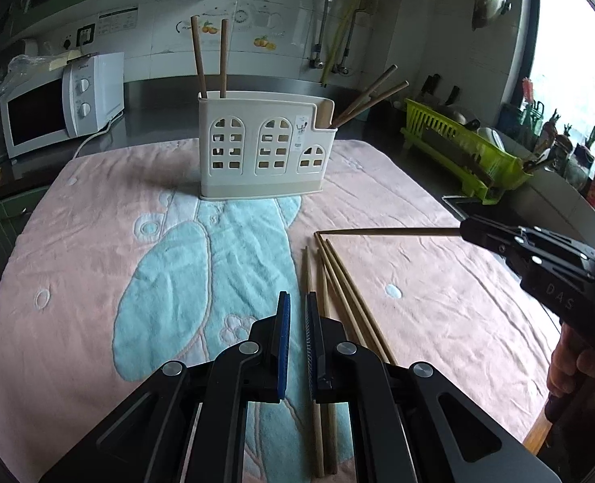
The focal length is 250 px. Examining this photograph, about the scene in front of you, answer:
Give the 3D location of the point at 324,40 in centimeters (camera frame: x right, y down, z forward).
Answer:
(11.8, -90.3, 84.6)

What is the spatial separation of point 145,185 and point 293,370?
0.34 m

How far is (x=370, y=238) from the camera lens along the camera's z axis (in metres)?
0.33

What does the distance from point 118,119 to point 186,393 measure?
94.9 centimetres

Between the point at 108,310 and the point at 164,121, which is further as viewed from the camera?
the point at 164,121

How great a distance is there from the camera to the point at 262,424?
0.485 ft

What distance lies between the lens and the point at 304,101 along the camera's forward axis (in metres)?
0.34

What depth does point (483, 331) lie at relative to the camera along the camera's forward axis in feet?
0.77

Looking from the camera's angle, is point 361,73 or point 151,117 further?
point 361,73

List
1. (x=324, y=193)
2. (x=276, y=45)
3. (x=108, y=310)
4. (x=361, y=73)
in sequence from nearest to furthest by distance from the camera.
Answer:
(x=108, y=310) → (x=324, y=193) → (x=276, y=45) → (x=361, y=73)

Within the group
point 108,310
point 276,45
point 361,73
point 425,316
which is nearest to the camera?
point 108,310

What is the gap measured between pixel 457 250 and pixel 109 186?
1.925 feet

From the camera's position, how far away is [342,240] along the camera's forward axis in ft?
1.04

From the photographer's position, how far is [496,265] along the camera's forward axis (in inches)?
13.46

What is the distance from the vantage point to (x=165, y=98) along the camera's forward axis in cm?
78.9

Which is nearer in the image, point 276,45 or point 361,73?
point 276,45

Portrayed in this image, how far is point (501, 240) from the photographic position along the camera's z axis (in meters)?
0.12

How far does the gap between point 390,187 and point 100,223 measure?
504 millimetres

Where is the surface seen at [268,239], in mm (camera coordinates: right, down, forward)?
(-34, -2, 296)

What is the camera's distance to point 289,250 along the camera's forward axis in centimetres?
28.9

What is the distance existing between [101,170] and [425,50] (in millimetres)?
1381

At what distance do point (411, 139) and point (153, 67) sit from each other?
41.07 inches

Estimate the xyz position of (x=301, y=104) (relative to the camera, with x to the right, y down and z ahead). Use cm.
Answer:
(0.4, -17.2, 28.1)
